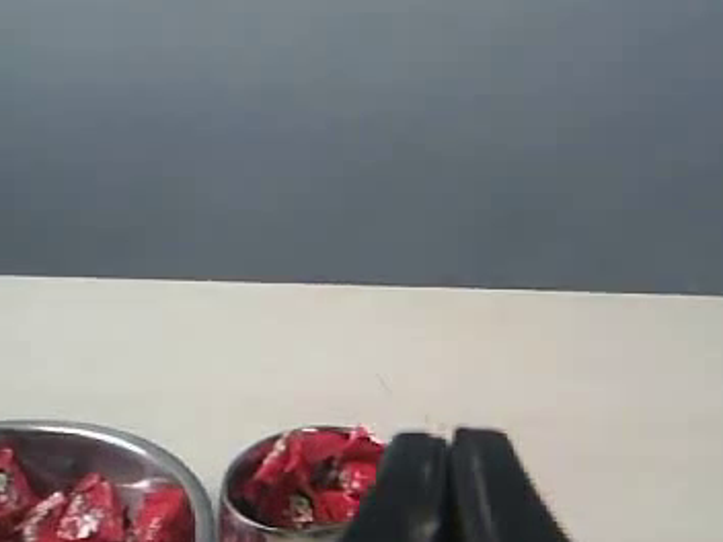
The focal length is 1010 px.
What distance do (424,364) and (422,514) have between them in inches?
20.74

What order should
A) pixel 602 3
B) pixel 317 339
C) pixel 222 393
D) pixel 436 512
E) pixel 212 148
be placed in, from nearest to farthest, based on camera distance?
pixel 436 512, pixel 222 393, pixel 317 339, pixel 602 3, pixel 212 148

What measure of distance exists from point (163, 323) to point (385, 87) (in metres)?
0.314

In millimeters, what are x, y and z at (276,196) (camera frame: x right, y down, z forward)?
(-79, -70, 948)

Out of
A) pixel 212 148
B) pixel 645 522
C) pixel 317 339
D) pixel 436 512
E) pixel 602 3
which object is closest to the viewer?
pixel 436 512

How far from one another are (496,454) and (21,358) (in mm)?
598

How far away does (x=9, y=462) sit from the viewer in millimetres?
503

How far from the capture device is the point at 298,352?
64.3cm

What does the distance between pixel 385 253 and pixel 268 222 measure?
11.4 cm

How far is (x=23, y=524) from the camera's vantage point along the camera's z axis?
47.5 cm

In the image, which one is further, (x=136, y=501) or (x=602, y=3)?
(x=602, y=3)

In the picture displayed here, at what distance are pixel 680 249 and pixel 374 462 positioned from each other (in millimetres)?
588

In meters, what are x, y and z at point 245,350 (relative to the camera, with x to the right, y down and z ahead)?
(-0.072, 0.050, 0.650)

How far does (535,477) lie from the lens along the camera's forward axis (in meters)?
0.505

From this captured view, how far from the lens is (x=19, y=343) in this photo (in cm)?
67.8

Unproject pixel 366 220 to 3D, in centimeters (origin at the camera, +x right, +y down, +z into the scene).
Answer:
(0.5, -4.7, 93.9)

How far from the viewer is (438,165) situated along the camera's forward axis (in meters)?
0.903

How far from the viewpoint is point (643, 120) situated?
848 millimetres

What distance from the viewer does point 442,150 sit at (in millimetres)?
897

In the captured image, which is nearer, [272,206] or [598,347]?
[598,347]

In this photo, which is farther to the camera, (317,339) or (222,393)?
(317,339)

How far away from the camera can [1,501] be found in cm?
49.1
